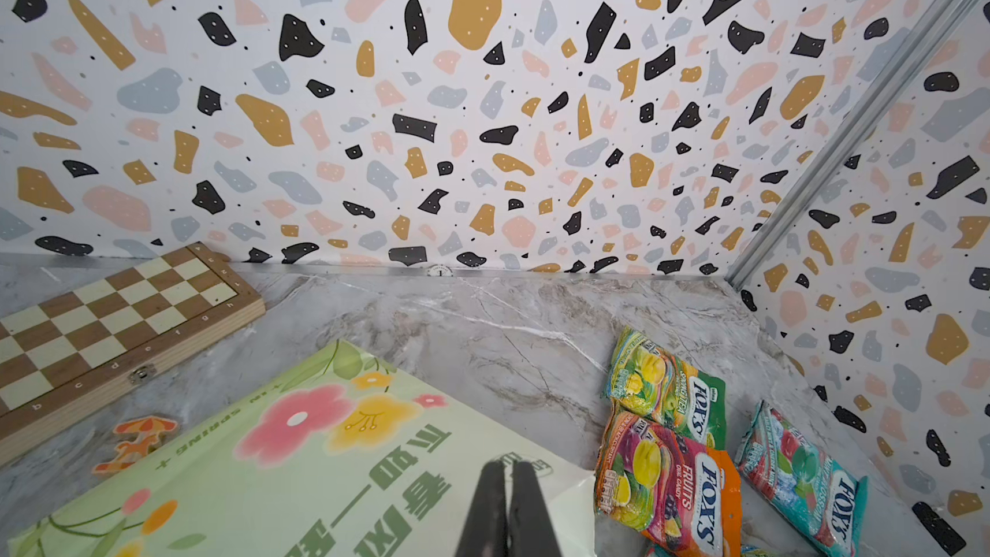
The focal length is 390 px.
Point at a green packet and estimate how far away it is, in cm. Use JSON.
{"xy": [657, 386], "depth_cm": 49.6}
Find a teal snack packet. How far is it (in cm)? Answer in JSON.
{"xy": [788, 468], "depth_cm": 46.3}
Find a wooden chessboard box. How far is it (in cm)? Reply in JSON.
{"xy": [64, 355], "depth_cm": 34.7}
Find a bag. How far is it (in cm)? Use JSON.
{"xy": [665, 483], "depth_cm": 40.5}
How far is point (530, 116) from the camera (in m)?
0.497
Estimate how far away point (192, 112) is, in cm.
39.7
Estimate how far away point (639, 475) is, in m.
0.404
